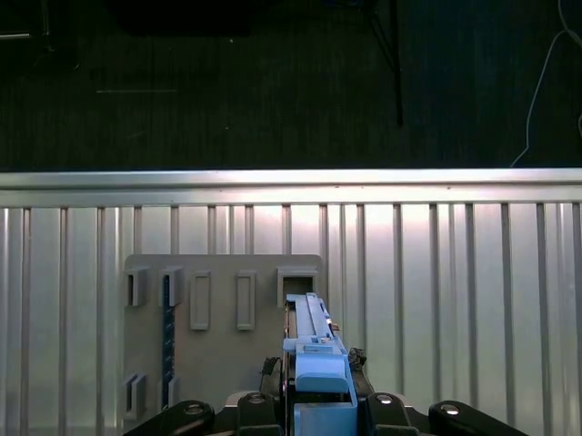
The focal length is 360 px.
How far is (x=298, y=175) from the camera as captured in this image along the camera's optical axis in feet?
1.27

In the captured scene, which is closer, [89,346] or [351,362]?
[351,362]

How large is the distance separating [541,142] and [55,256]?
55.43 inches

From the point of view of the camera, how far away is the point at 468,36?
4.008 ft

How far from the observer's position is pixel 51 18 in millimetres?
1196

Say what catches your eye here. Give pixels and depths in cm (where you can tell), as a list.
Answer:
- disk (311, 341)
- fixture plate (219, 364): 37.1 cm

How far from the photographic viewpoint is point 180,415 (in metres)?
0.10

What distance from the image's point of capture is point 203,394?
0.37 meters

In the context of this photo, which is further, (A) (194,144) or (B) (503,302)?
(A) (194,144)

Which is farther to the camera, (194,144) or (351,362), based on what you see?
(194,144)

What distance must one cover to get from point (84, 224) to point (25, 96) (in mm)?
1118

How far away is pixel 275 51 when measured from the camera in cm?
119.6

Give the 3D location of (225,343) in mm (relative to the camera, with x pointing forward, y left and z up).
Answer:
(371, 66, -125)

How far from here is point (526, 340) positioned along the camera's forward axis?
0.39m

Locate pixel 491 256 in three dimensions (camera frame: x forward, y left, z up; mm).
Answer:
(389, -219, -36)

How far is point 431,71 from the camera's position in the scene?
120.8 cm

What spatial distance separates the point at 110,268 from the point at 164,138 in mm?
891

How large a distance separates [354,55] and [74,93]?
0.94m
